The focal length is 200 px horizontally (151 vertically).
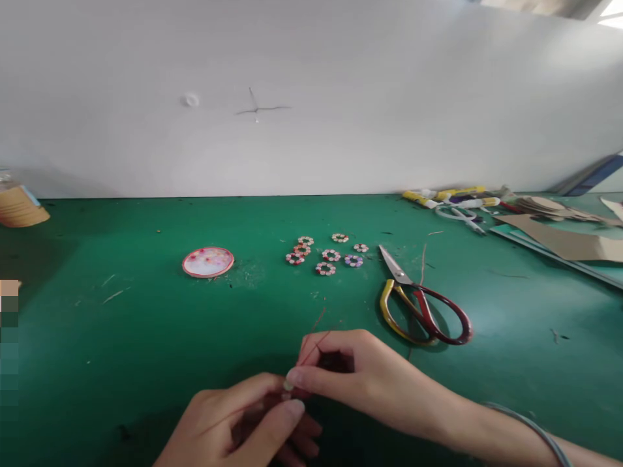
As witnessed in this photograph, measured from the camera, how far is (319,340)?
0.559ft

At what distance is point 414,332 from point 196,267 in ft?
0.998

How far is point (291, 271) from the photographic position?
0.312 metres

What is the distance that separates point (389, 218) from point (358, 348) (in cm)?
41.4

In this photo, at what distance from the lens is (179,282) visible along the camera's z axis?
0.258 meters

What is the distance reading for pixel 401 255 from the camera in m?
0.392

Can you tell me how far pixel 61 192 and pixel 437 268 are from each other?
0.781m

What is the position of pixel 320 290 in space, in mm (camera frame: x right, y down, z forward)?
(10, 107, 291)

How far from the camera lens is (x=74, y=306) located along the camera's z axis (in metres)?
0.202

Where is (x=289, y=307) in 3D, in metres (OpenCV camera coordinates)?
(-0.029, 0.126, 0.258)

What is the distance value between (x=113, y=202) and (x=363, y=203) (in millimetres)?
619

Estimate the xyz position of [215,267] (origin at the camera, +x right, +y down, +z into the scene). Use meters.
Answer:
(-0.146, 0.068, 0.287)

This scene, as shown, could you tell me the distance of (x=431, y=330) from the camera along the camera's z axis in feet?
0.849

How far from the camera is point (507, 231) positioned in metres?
0.527

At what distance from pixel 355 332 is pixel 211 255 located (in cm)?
24.6

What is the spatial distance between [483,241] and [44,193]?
3.084 feet

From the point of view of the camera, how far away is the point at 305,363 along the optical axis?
6.31 inches

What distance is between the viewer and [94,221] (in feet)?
1.110
